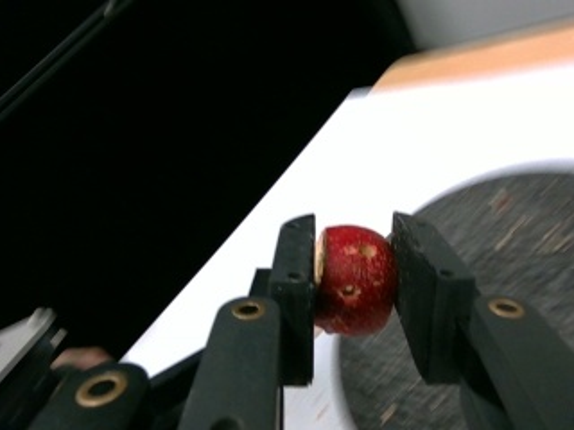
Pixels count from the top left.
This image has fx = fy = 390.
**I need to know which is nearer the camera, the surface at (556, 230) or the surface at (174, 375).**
the surface at (174, 375)

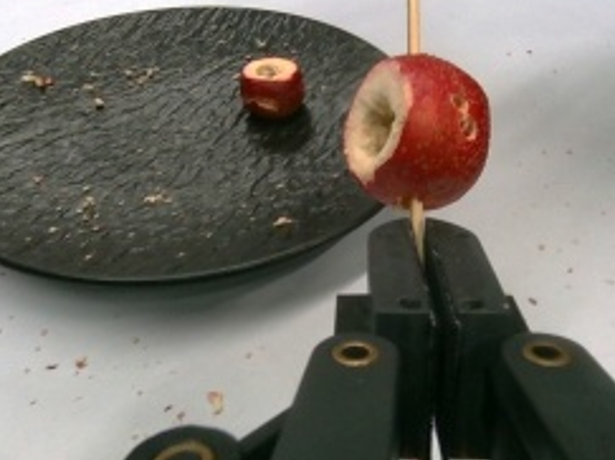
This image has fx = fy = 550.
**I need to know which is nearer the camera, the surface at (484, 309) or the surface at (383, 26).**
the surface at (484, 309)

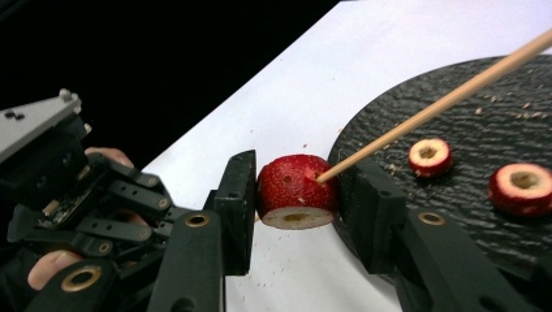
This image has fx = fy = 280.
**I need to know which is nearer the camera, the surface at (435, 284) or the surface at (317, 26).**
the surface at (435, 284)

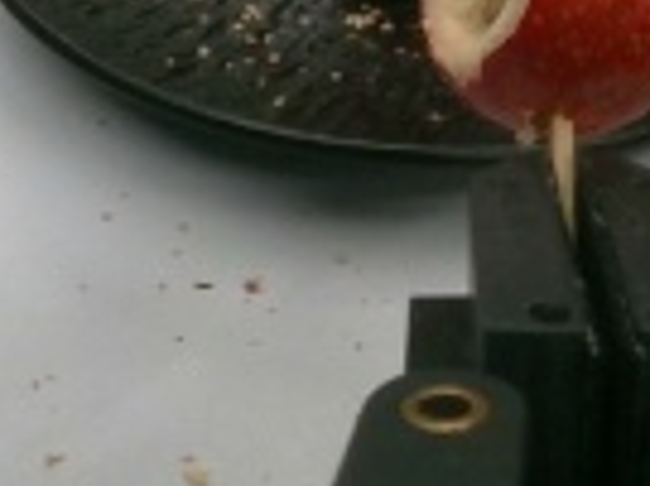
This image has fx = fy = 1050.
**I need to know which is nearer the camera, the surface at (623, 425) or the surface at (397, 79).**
the surface at (623, 425)

